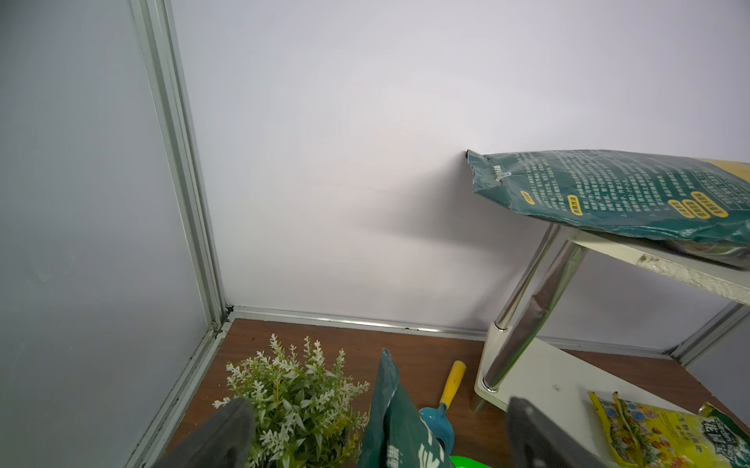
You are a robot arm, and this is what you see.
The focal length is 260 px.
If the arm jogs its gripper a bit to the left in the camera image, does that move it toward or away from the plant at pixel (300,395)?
Toward
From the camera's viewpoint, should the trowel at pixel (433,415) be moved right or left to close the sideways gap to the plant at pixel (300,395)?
Left
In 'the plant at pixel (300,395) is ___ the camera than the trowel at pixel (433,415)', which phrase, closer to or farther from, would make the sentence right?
Closer to
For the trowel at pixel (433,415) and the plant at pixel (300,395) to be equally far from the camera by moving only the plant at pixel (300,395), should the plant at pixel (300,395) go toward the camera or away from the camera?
Away from the camera
